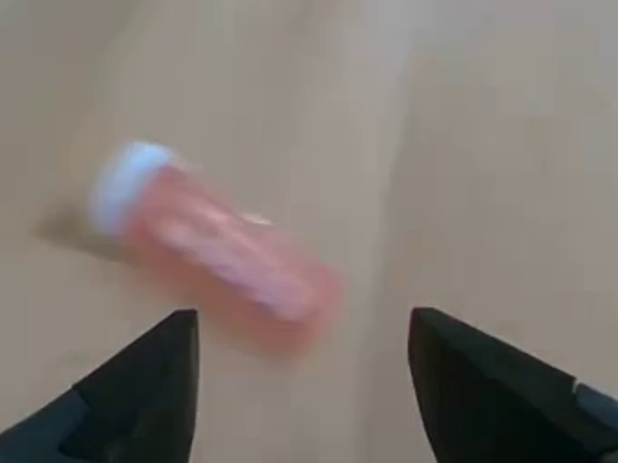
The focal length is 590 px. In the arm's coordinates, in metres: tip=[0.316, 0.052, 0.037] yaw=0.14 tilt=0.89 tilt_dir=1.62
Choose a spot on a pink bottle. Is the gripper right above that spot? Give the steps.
Pink bottle: at (218, 255)
Spot straight below the gripper: (275, 403)
Gap right in the image ≈ -0.016 m
Gap up in the image ≈ 0.041 m
Image right, in the arm's axes = (cos(yaw), sin(yaw)) = (cos(0.14), sin(0.14)) = (0.990, 0.140)
Image up, in the arm's axes = (-sin(yaw), cos(yaw)) = (-0.140, 0.990)
Move = gap right × image right + gap up × image up = -0.016 × (0.990, 0.140) + 0.041 × (-0.140, 0.990) = (-0.022, 0.038) m
Target = tip + move = (0.316, 0.052) + (-0.022, 0.038) = (0.294, 0.090) m
Distance to move = √((-0.022)² + 0.038²) = 0.044 m
Lined up (within 0.02 m)? 0.044 ≥ 0.02, so no
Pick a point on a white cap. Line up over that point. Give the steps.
White cap: at (128, 172)
Spot straight below the gripper: (275, 403)
Gap right in the image ≈ -0.044 m
Gap up in the image ≈ 0.063 m
Image right, in the arm's axes = (cos(yaw), sin(yaw)) = (cos(0.14), sin(0.14)) = (0.990, 0.140)
Image up, in the arm's axes = (-sin(yaw), cos(yaw)) = (-0.140, 0.990)
Move = gap right × image right + gap up × image up = -0.044 × (0.990, 0.140) + 0.063 × (-0.140, 0.990) = (-0.052, 0.056) m
Target = tip + move = (0.316, 0.052) + (-0.052, 0.056) = (0.264, 0.108) m
Distance to move = √((-0.052)² + 0.056²) = 0.076 m
Lined up before the move (within 0.02 m)? 0.076 ≥ 0.02, so no
